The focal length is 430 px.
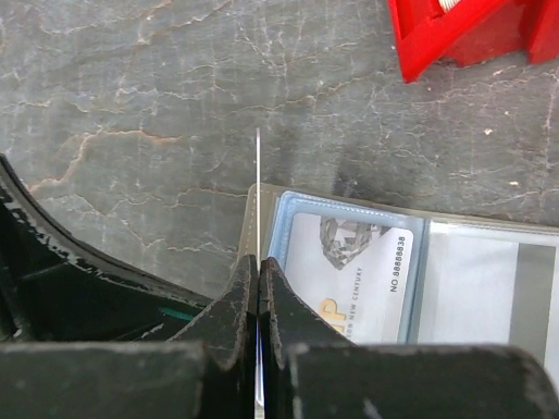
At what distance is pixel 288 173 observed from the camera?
23.1cm

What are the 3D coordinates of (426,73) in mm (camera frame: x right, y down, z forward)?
(72, -66, 210)

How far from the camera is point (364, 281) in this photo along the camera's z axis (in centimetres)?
19.4

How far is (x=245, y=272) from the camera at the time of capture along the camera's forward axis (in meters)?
0.129

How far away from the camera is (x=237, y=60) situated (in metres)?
0.251

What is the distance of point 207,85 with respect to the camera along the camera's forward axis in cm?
25.7

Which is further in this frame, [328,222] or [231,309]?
[328,222]

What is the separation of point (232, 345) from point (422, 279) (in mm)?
143

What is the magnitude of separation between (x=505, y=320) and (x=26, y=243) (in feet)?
0.618

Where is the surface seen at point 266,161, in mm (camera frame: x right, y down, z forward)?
(-7, -26, 237)

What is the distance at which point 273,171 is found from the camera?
0.769 feet

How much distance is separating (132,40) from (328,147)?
161mm

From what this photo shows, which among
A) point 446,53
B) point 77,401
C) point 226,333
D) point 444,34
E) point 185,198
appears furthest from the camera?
point 185,198

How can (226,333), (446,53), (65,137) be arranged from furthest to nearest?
(65,137)
(446,53)
(226,333)

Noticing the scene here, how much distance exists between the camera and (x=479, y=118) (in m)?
0.199

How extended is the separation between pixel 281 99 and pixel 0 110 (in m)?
0.242

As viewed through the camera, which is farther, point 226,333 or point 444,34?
point 444,34

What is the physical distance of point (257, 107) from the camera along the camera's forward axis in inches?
9.56

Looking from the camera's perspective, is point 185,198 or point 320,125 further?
point 185,198

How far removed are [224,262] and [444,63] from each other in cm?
15.2

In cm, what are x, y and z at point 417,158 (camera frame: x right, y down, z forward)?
(6.6, -2.4, 20.7)

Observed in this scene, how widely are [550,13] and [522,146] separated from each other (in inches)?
2.42

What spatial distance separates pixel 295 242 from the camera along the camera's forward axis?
0.197 m
